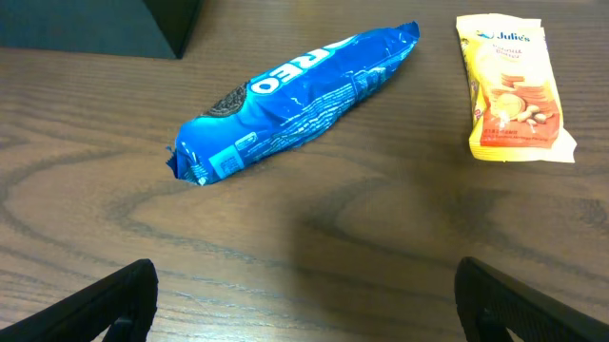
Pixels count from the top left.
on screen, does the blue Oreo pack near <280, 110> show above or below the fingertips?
Above.

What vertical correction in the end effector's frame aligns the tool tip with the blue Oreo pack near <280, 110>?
2.5 centimetres up.

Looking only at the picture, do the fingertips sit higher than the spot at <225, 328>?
Yes.

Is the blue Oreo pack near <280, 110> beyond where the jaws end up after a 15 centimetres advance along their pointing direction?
No.

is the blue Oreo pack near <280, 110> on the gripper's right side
No.

